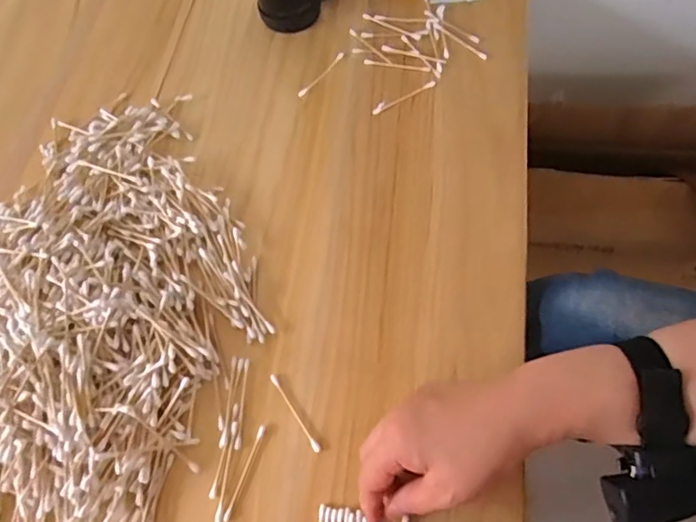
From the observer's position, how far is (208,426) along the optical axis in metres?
0.45

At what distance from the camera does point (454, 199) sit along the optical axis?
0.53m

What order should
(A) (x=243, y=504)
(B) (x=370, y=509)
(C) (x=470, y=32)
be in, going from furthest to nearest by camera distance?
(C) (x=470, y=32), (A) (x=243, y=504), (B) (x=370, y=509)

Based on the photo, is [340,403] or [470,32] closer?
[340,403]

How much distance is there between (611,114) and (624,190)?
10.8 cm

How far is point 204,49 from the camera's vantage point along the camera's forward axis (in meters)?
0.65

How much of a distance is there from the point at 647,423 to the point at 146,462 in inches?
13.55

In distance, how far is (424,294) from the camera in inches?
19.30

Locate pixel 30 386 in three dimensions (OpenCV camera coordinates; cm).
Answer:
(-24.6, 9.7, 45.0)

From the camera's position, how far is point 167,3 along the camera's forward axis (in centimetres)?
67.8

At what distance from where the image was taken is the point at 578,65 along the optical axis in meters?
0.76

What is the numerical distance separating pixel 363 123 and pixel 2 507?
0.45m

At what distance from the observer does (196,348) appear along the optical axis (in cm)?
46.1

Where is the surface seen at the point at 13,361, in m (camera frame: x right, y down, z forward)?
(-0.261, 0.079, 0.455)

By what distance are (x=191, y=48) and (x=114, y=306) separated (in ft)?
1.12

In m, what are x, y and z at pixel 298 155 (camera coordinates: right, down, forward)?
(-0.048, -0.104, 0.567)

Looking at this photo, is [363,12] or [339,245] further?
[363,12]

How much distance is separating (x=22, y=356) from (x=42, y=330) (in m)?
0.02

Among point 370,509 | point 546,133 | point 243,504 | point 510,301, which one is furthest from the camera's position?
point 546,133

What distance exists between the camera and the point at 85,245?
0.51 metres

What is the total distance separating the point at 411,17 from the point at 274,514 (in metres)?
0.52

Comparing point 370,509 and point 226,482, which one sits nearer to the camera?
point 370,509

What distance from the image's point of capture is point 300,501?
0.42 meters
